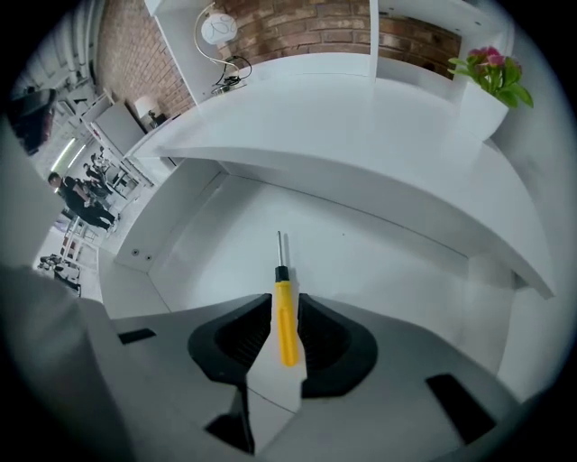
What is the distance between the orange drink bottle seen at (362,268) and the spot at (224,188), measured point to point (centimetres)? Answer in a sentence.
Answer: No orange drink bottle in view, so I can't say.
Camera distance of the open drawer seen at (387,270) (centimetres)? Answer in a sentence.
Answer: The open drawer seen at (387,270) is at a depth of 14.4 cm.
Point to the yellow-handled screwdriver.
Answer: (285,318)
